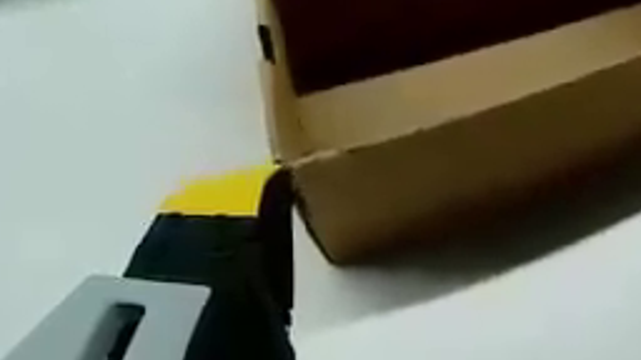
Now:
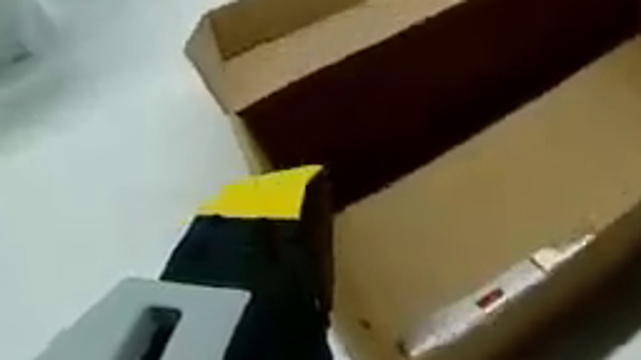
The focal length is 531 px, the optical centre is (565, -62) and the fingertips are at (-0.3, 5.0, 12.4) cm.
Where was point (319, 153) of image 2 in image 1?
[324, 27]
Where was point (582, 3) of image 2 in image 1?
out of view
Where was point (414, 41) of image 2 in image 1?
out of view
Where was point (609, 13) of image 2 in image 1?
out of view
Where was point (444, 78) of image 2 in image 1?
out of view
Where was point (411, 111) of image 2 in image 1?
[416, 11]
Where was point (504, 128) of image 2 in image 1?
[498, 49]
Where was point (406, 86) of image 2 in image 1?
out of view
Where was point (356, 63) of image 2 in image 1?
out of view
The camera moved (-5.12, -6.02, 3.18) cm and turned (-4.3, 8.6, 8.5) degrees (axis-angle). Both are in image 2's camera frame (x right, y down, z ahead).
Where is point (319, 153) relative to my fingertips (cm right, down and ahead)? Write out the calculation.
Match in image 1: (324, 27)
Lens distortion: too large to triangulate
Depth by eye ≈ 25.3 cm
Right of the camera ≈ -13.6 cm
Down from the camera ≈ 11.9 cm
From the fingertips = (right, down, depth) − fingertips = (-13.6, 11.9, 25.3) − (-0.3, 5.0, 12.4) = (-13.3, 6.9, 12.9) cm
Is that point where the fingertips would close? no
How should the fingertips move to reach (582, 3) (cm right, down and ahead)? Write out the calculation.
Match in image 1: out of view, so can't triangulate
Depth by eye ≈ 36.6 cm
Right of the camera = (x − centre x) × depth ÷ focal length = (582 − 565) × 36.6 ÷ 531 = 1.2 cm
Down from the camera = (y − centre y) × depth ÷ focal length = (3 − (-62)) × 36.6 ÷ 531 = 4.5 cm
From the fingertips = (right, down, depth) − fingertips = (1.2, 4.5, 36.6) − (-0.3, 5.0, 12.4) = (1.5, -0.5, 24.2) cm
Is that point where the fingertips would close? no
